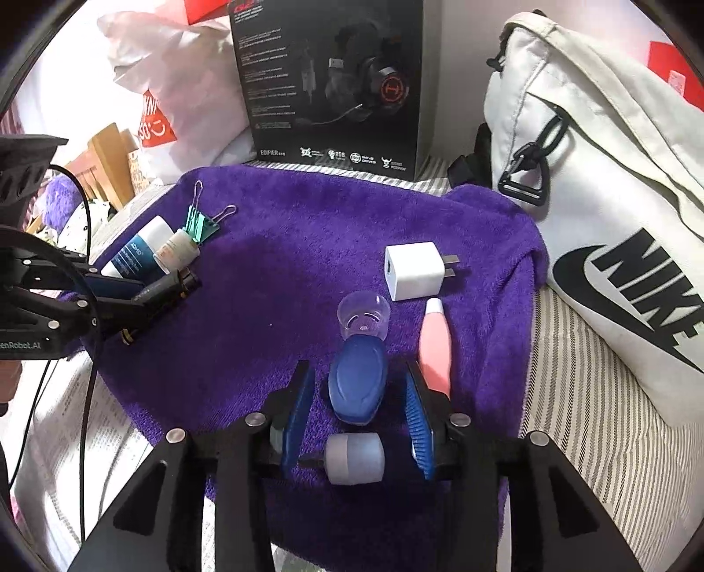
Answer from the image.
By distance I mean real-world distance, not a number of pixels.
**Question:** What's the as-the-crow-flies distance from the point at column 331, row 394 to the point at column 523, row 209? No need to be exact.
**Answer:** Roughly 16cm.

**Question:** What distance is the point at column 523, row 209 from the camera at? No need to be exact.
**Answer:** Roughly 15cm.

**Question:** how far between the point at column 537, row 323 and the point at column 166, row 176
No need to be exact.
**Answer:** Roughly 47cm.

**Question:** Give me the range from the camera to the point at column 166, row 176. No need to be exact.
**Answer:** Roughly 29cm.

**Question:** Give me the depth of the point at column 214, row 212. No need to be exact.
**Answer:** Roughly 23cm.

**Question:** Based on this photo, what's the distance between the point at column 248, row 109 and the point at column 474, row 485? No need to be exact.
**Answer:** Roughly 38cm.

